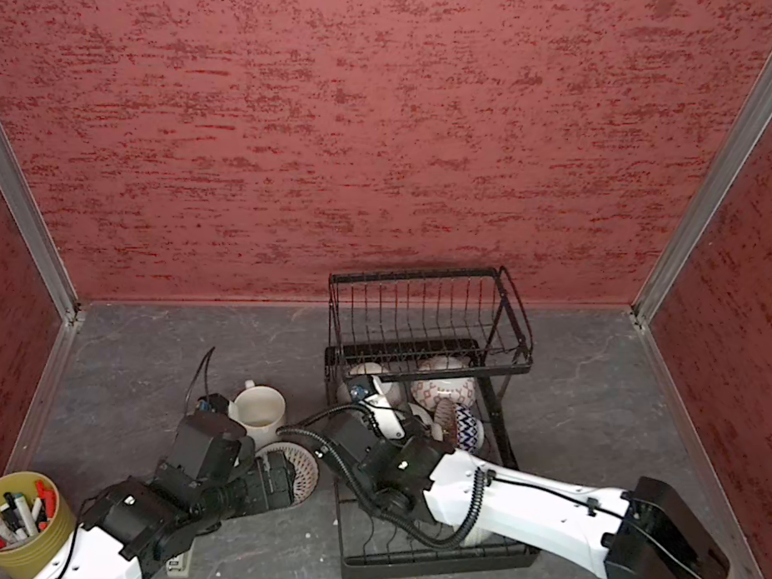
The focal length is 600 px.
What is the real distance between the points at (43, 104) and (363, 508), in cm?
80.3
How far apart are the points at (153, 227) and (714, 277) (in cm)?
102.0
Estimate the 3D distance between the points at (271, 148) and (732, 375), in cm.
85.8
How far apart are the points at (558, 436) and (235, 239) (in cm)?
68.8
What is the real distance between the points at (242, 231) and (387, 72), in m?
0.387
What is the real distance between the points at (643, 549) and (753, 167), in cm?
81.6
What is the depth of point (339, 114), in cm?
94.6
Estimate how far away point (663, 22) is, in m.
0.849
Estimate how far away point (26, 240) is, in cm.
111.3
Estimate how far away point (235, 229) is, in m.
1.123
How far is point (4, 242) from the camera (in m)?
1.040
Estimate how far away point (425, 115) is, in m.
0.946
